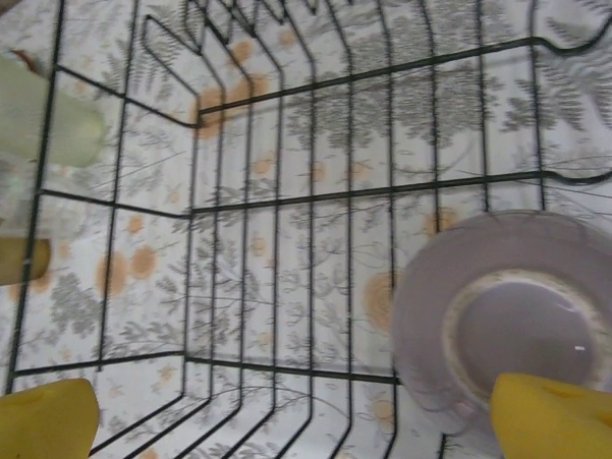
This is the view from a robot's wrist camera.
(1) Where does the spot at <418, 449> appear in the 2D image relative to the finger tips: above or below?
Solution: Below.
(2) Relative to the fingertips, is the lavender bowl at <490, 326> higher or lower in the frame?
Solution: Higher.
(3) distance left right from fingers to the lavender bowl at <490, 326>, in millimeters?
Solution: 72 millimeters to the right.
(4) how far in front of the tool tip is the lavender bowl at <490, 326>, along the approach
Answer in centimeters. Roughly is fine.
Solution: Approx. 5 centimeters.
